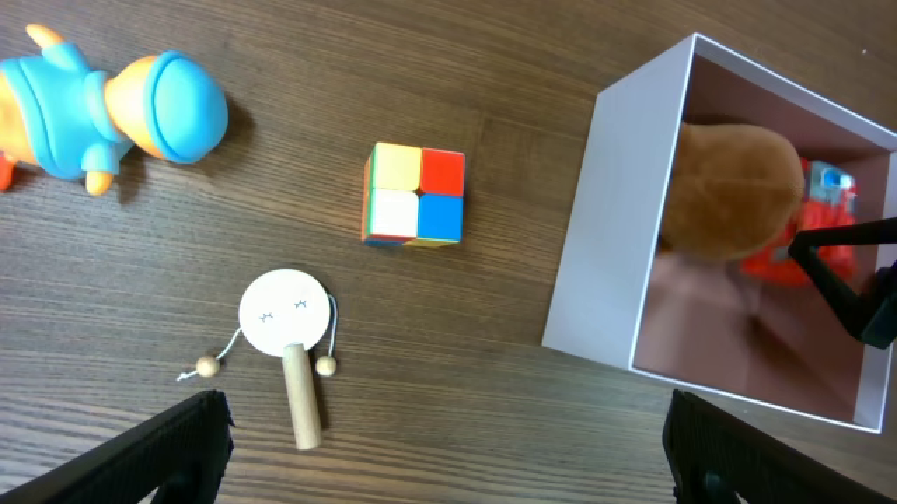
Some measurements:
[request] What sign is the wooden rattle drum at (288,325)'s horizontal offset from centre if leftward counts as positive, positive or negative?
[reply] Positive.
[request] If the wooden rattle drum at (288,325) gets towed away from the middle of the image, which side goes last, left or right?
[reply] Right.
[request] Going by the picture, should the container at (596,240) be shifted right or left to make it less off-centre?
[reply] Left.
